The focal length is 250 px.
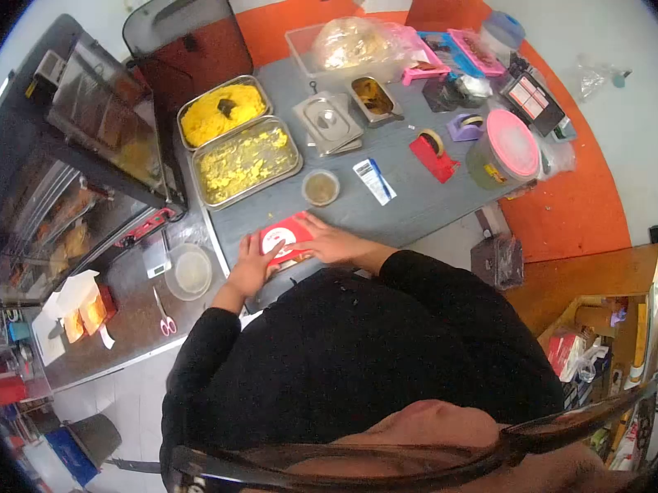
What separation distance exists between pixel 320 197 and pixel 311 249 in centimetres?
13.2

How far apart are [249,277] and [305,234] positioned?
0.546ft

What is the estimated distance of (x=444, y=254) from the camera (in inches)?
58.32

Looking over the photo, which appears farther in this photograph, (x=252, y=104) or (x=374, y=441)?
(x=252, y=104)

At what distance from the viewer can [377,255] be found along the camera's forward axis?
22.71 inches

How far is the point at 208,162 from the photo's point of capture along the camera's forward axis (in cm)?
68.1

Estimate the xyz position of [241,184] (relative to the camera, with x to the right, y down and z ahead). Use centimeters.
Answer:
(-25.3, -17.6, 68.1)

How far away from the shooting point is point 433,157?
68.0cm

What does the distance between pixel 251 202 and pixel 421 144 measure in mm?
523

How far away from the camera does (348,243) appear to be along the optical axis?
0.580 metres

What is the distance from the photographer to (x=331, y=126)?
0.610 metres

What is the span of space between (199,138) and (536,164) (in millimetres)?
1048

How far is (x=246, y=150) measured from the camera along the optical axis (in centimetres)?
70.4

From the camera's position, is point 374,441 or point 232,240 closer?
point 374,441

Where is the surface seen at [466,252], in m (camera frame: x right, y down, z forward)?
(0.913, 0.046, 1.513)

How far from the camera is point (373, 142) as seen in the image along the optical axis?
730 millimetres

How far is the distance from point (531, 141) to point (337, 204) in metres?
0.659

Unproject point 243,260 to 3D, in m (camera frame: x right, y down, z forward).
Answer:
(-0.196, 0.033, 0.557)

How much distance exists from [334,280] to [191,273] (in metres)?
0.453

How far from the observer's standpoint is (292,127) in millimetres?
668
